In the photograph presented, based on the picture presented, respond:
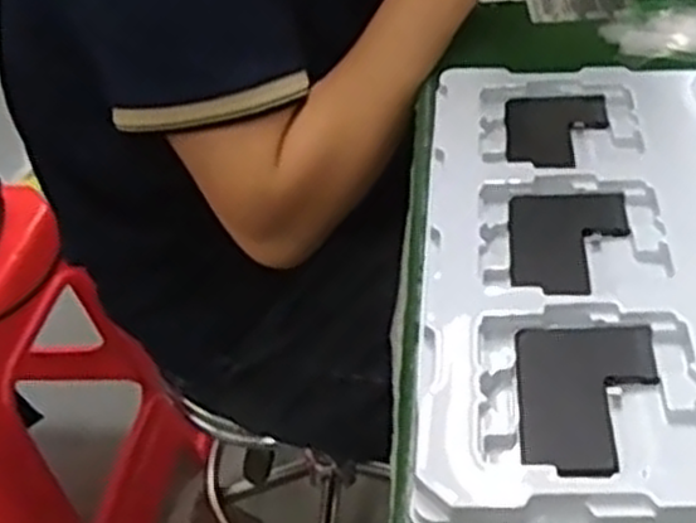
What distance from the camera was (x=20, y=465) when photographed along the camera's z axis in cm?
96.7

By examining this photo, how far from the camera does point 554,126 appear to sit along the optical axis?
537mm

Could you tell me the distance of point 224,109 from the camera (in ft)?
1.906

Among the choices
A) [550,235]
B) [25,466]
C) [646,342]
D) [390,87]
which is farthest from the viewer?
[25,466]

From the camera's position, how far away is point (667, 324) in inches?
15.71

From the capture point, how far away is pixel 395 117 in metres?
0.602

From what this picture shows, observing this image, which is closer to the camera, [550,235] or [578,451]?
[578,451]

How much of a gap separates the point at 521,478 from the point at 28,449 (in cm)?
73.4

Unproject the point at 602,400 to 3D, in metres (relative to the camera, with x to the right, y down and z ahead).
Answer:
(0.107, 0.058, 0.374)

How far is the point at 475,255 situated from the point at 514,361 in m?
0.068

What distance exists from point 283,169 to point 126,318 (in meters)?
0.268

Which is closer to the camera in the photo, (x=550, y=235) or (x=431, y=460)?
(x=431, y=460)

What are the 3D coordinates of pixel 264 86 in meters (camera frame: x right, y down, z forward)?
(-0.051, -0.111, 0.584)

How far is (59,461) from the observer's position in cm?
128.6

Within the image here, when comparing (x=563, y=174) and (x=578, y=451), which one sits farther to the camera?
(x=563, y=174)

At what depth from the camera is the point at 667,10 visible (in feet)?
2.105

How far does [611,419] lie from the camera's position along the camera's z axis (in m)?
0.365

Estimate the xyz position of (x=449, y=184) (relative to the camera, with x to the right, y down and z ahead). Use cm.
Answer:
(5.7, -4.2, 49.5)

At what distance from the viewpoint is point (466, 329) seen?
408 mm

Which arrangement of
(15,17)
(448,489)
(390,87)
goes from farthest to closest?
(15,17)
(390,87)
(448,489)

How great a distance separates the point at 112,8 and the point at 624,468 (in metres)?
0.432

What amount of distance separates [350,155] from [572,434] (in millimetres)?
286

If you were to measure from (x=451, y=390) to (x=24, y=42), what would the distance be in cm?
44.8
